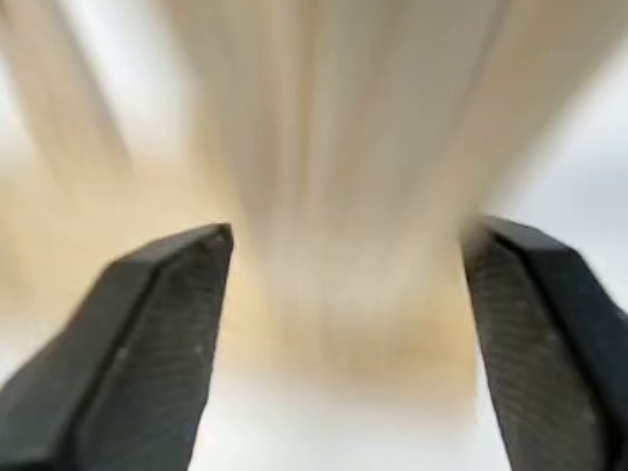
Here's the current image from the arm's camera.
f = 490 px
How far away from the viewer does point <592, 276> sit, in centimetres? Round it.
7cm, roughly.
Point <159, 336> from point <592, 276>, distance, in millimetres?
It comes to 60mm.
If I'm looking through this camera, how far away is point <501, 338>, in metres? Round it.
About 0.08m from the camera.
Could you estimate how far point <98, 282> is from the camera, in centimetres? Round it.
7cm from the camera.
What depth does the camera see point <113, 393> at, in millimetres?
I'd estimate 58mm.
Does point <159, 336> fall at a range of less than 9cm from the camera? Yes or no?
Yes
